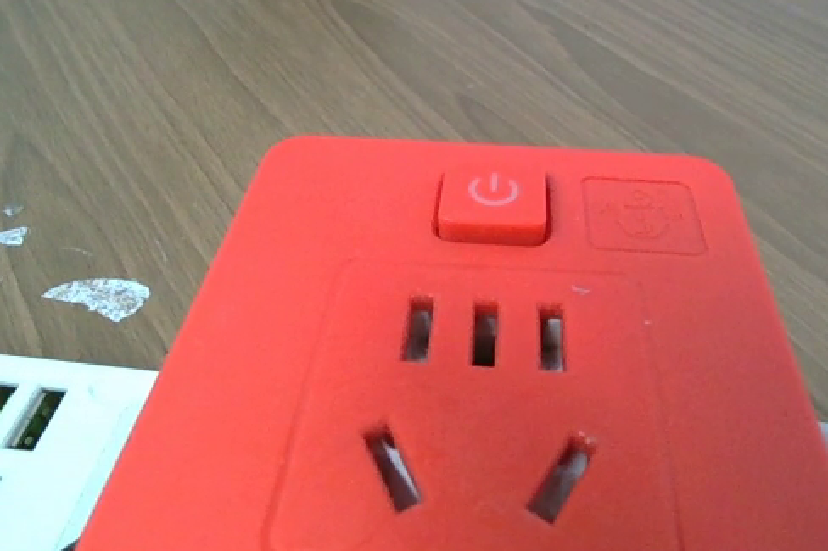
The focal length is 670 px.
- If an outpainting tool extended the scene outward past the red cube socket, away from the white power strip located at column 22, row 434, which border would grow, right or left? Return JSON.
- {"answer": "right"}
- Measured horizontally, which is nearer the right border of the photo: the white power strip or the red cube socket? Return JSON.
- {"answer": "the red cube socket"}
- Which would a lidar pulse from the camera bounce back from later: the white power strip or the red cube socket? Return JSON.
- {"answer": "the white power strip"}
